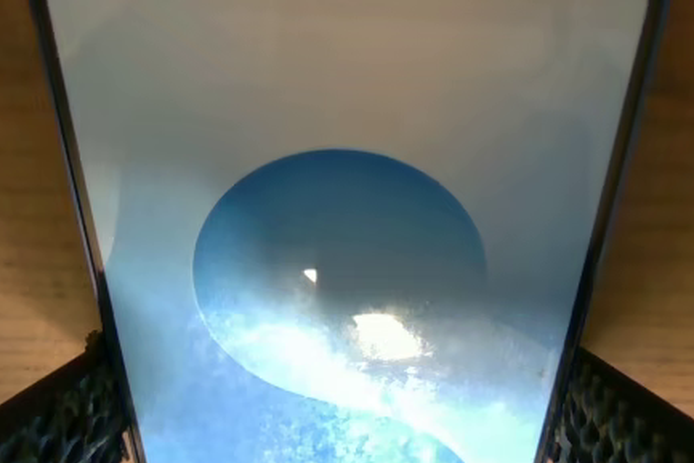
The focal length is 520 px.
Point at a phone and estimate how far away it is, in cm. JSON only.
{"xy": [348, 80], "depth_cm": 6.4}
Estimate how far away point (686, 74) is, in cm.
7.1
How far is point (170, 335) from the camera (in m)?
0.082
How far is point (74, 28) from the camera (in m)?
0.062
